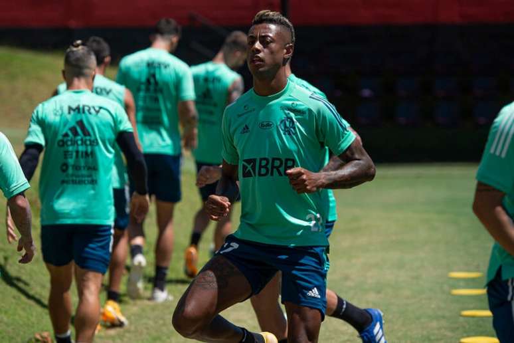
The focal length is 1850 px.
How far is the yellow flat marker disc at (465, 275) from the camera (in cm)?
1956.2
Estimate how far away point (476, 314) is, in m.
16.187
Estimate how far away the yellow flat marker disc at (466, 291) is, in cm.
1814.1
